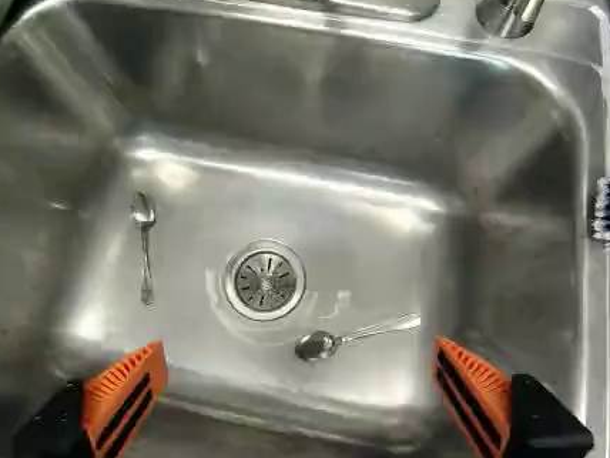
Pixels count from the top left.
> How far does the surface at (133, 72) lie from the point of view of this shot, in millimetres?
417
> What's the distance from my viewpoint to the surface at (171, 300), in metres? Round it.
0.46
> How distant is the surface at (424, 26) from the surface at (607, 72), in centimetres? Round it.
17
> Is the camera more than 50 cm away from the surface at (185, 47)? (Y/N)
N
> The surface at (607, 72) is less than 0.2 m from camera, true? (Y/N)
N
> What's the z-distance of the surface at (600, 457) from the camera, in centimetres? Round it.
21
